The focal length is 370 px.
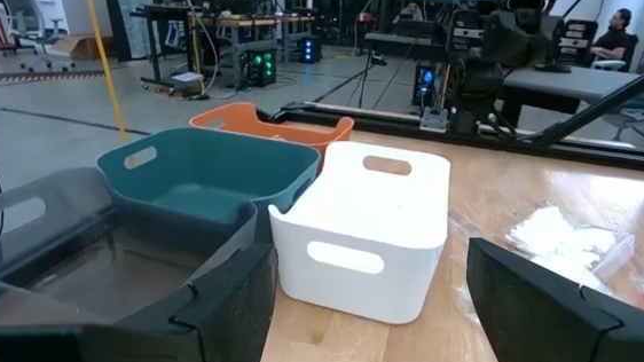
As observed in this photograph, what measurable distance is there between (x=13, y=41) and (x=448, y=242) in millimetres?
7608

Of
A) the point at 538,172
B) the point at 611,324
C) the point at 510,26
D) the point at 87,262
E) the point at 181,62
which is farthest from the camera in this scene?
the point at 181,62

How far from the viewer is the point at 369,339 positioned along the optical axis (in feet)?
0.93

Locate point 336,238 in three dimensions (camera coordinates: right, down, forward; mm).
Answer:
(11, 42, 270)

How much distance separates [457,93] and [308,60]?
521.1 centimetres

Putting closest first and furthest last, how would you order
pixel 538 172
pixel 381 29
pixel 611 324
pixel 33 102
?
1. pixel 611 324
2. pixel 538 172
3. pixel 381 29
4. pixel 33 102

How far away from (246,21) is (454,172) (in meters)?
4.52

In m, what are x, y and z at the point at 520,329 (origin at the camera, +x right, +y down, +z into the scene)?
(0.043, 0.032, 0.077)

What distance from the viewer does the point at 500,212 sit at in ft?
1.55

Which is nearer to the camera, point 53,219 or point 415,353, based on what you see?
point 415,353

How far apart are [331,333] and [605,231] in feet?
1.19

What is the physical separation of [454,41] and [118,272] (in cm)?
49.6

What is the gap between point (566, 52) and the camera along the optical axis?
1.624 feet

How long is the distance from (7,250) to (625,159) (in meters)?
0.87

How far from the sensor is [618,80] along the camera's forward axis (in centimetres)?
114.6

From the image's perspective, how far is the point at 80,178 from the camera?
0.35 metres

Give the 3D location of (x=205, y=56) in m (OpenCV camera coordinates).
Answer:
(-1.533, -1.644, 4.980)

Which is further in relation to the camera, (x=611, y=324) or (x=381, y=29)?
(x=381, y=29)

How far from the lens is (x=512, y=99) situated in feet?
3.46

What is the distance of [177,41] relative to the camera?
518.4 centimetres

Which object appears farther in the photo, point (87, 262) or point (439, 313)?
point (87, 262)

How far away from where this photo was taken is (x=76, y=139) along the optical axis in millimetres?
3200

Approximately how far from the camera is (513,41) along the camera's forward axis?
0.45m
